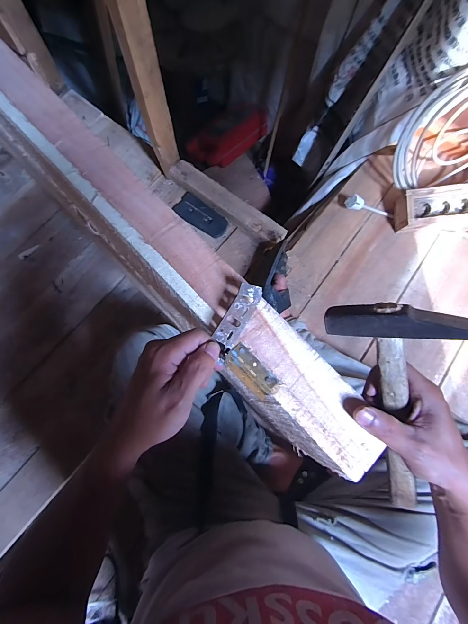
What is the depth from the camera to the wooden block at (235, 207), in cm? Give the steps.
Edges: (172, 166), (281, 240)
Actual size across the view: about 34.9 cm
Apparent size = sqrt((281 - 172)^2 + (240 - 166)^2) = 132 px
Focal length: about 290 px
Depth = focal length * actual size / apparent size = 290 * 34.9 / 132 = 76.7 cm
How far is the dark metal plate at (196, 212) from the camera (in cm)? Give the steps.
Edges: (179, 200), (224, 233)
Actual size across the view: about 14.7 cm
Apparent size = sqrt((224 - 179)^2 + (233 - 200)^2) = 56 px
Depth = focal length * actual size / apparent size = 290 * 14.7 / 56 = 76.1 cm
